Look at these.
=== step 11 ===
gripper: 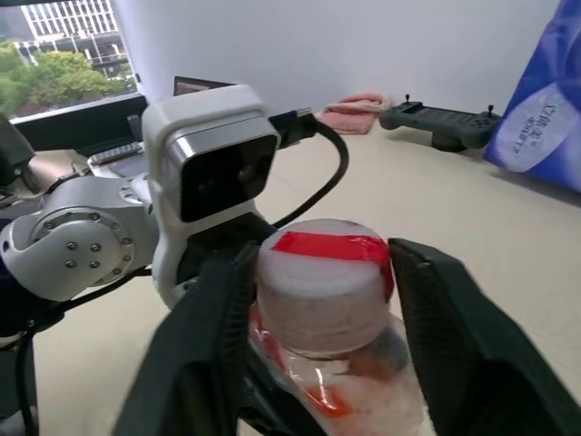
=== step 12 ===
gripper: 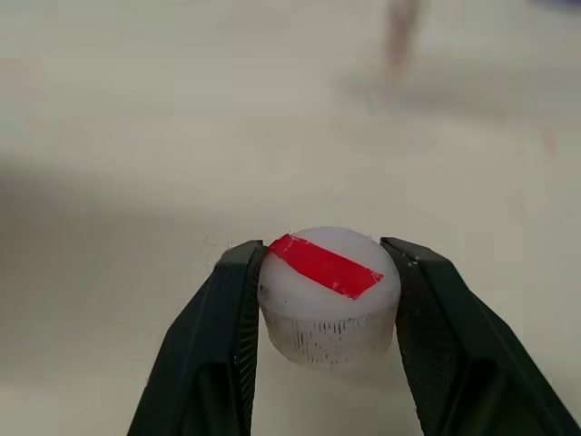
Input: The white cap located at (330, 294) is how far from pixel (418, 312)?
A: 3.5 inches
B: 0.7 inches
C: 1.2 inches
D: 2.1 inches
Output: B
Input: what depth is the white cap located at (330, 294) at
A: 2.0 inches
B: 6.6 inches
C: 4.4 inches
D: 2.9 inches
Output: D
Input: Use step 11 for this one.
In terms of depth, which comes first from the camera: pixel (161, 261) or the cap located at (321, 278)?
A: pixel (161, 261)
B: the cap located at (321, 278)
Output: B
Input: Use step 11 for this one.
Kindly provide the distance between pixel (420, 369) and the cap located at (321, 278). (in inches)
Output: 1.2 inches
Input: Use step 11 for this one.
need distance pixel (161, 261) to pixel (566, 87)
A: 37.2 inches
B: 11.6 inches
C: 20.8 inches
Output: C
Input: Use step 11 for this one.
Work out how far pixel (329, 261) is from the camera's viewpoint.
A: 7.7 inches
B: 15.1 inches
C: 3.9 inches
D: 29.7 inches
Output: C
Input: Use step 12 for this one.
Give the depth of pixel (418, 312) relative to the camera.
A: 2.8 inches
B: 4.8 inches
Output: A
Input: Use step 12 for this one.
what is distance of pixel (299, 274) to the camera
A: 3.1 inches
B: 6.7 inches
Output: A
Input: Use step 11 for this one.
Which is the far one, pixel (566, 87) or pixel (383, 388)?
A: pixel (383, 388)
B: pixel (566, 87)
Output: B
